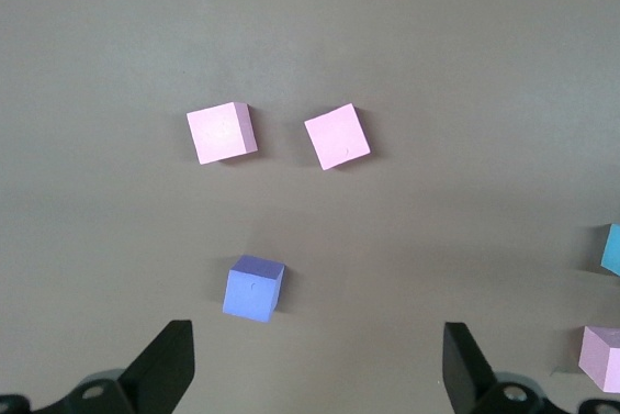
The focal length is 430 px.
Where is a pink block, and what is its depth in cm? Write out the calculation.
Pixel: (335, 132)
Edges: (328, 113), (347, 161)
Span in pixels = sqrt((347 - 328)**2 + (161 - 113)**2) = 52 px
Physical span ~ 6.1 cm
Distance from the camera = focal length * physical span / span in pixels = 430 * 6.1 / 52 = 50.4 cm
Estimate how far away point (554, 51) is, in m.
0.534
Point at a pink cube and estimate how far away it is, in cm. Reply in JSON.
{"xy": [618, 359], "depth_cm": 52.3}
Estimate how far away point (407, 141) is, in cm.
55.8
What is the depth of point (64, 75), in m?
0.565
